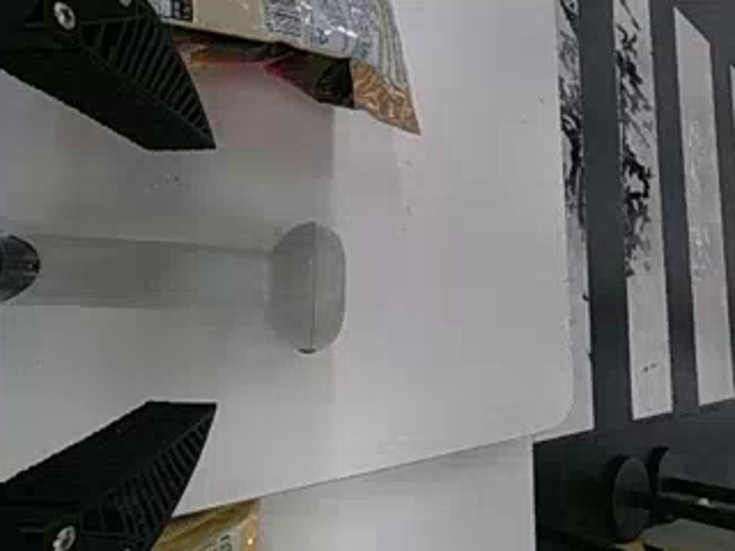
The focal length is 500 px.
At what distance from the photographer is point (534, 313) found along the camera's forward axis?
1.482ft

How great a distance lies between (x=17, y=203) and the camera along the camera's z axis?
0.230 meters

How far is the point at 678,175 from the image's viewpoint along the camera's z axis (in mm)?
2587

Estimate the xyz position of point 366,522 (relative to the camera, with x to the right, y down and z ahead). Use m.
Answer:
(-0.001, 0.183, 0.370)

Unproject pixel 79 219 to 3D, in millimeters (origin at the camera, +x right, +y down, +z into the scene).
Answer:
(-137, -27, 243)

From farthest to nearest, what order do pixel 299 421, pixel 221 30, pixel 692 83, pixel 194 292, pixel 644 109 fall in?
pixel 692 83 → pixel 644 109 → pixel 299 421 → pixel 194 292 → pixel 221 30

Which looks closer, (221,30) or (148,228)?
(221,30)

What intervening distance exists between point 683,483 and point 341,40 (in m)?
2.546

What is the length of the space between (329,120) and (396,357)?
6.64 inches

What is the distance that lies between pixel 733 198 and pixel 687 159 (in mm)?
741

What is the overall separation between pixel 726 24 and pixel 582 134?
241.8 cm

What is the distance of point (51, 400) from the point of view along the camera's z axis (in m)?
0.230

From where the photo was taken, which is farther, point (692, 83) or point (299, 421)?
point (692, 83)

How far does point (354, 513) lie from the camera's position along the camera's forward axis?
1.191ft

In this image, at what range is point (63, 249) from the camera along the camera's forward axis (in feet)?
0.757

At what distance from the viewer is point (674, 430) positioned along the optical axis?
90.05 inches

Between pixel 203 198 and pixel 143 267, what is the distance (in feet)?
0.185

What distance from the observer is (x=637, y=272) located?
7.207 ft

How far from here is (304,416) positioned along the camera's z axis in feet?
0.999

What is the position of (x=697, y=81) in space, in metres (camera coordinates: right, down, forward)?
(1.977, -1.167, 2.871)

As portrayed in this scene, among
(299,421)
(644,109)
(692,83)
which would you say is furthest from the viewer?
(692,83)

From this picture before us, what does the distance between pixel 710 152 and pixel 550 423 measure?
127.87 inches

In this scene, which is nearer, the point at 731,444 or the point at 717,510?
the point at 717,510
